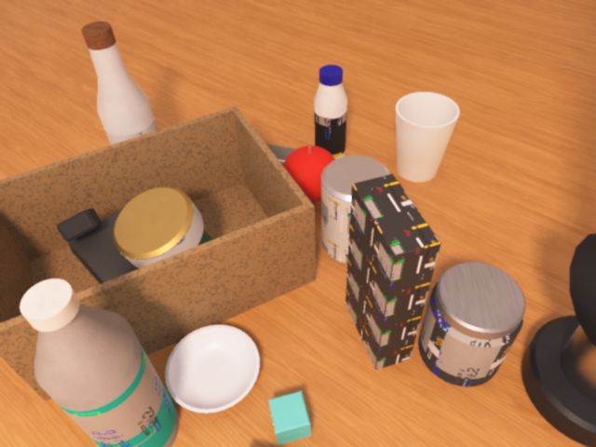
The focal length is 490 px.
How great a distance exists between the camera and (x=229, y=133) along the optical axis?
60.7cm

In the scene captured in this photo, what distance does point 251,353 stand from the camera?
480mm

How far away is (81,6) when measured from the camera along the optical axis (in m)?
1.112

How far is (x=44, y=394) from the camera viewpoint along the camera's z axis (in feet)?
1.526

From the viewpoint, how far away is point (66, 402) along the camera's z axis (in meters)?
0.325

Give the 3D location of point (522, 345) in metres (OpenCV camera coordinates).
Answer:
(0.228, 0.124, 0.492)

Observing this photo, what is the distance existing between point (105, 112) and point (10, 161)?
0.281 meters

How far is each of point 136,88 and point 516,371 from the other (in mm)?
505

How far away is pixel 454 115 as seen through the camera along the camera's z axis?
612mm

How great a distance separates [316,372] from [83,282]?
29.2 cm

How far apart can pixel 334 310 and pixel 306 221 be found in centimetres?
11.3

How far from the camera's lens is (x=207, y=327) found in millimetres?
496

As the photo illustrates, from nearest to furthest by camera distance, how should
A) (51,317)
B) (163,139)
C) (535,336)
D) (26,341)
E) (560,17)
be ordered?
1. (51,317)
2. (26,341)
3. (535,336)
4. (163,139)
5. (560,17)

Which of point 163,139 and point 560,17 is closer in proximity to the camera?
point 163,139

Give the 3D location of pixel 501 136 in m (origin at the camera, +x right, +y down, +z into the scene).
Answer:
(0.304, -0.130, 0.725)

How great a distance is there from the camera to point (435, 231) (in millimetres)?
602

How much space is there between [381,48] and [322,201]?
51.4cm

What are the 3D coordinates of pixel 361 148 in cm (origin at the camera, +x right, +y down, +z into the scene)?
(9.4, -11.1, 71.9)

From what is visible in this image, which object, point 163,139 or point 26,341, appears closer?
point 26,341

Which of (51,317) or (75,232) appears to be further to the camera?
(75,232)

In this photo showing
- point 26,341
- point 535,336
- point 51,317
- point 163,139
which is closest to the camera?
point 51,317

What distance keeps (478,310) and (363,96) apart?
0.499 m

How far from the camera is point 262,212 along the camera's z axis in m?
0.632
